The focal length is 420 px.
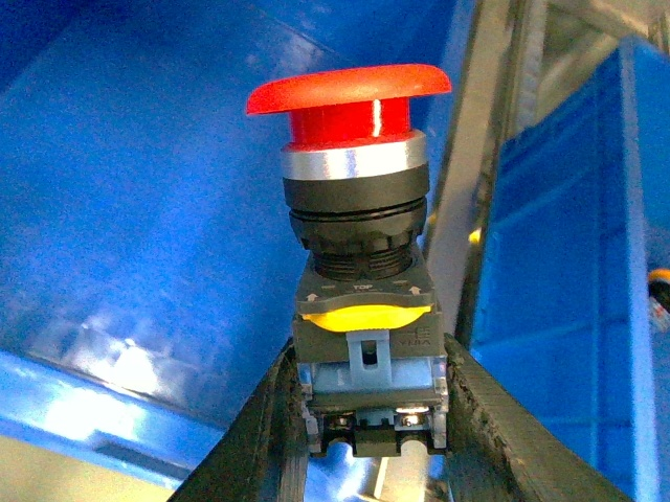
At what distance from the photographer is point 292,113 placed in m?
0.074

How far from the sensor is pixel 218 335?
326mm

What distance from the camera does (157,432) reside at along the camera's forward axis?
151 millimetres

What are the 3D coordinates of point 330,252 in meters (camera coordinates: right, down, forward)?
(-0.001, -0.001, 0.076)

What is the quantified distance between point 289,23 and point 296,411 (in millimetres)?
528

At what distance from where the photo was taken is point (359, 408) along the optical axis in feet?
0.263

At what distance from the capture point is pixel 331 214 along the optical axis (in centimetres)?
7.4

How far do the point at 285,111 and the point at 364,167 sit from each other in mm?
16

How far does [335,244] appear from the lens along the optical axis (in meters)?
0.075

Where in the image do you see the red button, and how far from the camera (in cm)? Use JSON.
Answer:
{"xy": [351, 99], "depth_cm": 6.5}

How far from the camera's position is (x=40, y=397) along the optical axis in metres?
0.144

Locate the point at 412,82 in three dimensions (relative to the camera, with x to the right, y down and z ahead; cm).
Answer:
(1.3, -2.8, 6.7)

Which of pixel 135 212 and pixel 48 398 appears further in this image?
pixel 135 212

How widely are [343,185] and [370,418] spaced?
0.047 m

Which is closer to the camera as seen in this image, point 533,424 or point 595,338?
point 533,424

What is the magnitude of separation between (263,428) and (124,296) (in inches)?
11.33

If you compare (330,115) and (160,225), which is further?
(160,225)

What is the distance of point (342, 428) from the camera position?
84mm
